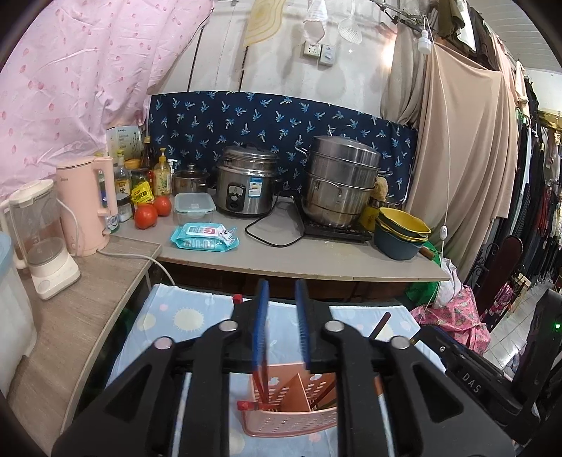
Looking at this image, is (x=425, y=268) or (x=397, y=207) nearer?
(x=425, y=268)

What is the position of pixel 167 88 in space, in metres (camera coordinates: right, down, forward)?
(-0.632, -0.769, 0.883)

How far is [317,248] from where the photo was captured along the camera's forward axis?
72.9 cm

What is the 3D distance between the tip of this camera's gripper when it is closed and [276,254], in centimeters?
52.3

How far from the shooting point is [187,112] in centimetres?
88.6

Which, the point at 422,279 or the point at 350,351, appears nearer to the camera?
the point at 350,351

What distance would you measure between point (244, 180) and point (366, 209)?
1.825 ft

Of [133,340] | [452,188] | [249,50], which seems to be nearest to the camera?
[133,340]

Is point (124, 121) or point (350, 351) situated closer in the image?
point (350, 351)

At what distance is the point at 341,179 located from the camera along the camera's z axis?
0.712 metres

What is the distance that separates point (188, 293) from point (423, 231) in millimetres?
866

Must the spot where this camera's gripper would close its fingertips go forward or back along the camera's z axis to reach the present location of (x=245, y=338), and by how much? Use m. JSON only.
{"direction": "back", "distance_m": 0.055}

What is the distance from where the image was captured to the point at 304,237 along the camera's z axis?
0.784 meters

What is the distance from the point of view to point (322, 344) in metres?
0.071

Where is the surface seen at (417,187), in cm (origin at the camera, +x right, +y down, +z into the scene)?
(73.7, -22.1, 98.9)

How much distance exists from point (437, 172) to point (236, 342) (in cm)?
125.2

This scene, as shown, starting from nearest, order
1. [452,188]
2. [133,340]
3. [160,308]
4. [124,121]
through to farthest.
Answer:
[133,340], [160,308], [124,121], [452,188]

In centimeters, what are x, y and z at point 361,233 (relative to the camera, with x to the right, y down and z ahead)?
(31.2, 2.2, 80.7)

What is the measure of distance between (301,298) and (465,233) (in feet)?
4.658

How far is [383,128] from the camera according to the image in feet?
3.202

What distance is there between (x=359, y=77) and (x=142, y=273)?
1.336 metres

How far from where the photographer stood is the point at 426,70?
29.04 inches

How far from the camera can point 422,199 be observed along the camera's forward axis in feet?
3.298

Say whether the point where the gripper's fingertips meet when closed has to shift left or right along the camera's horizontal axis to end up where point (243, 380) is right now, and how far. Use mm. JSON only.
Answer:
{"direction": "left", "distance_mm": 64}

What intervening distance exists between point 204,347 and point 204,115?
1082 mm

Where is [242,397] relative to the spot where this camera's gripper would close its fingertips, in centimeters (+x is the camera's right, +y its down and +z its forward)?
(-6.3, 23.6, 13.3)

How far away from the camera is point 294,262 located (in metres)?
0.630
